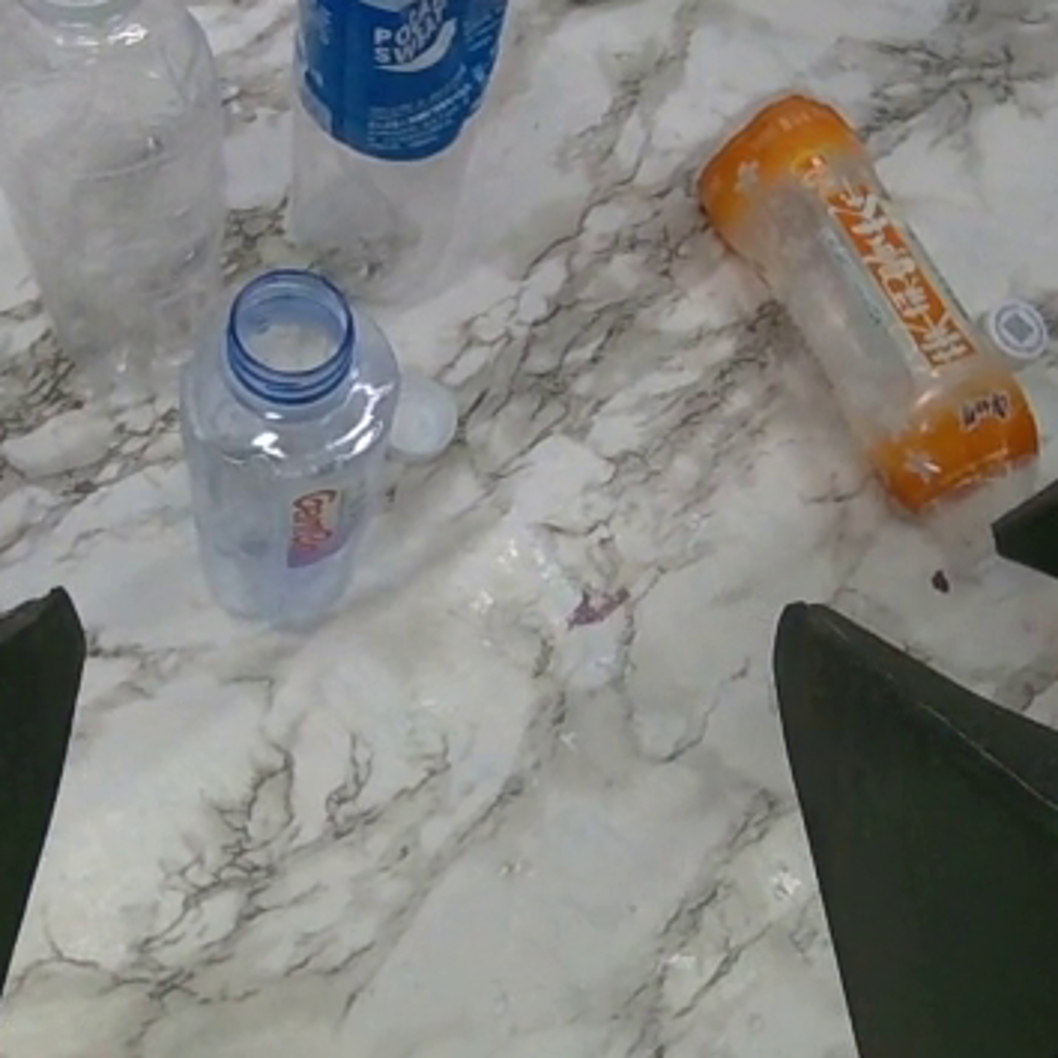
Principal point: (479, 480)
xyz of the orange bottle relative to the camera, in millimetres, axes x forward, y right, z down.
(437, 171, -27)
